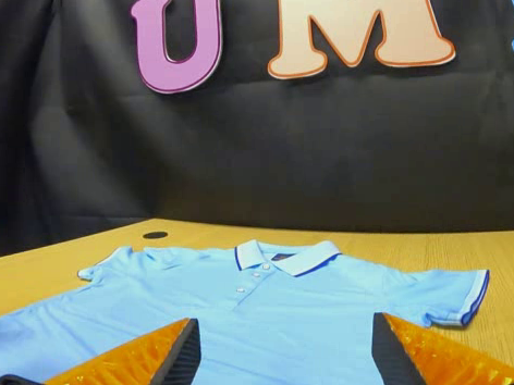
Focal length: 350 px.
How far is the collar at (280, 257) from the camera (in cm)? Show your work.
True span ≈ 13.8 cm
Edge pixels: (235, 257), (331, 258)
Span in the image = √((331 - 235)² + (258 - 257)²) = 96 px
Distance from the camera = focal length · true span / span in the image = 350 · 13.8 / 96 = 50.3 cm
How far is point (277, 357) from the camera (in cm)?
25.4
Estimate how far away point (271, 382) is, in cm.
21.7
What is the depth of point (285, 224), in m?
0.724
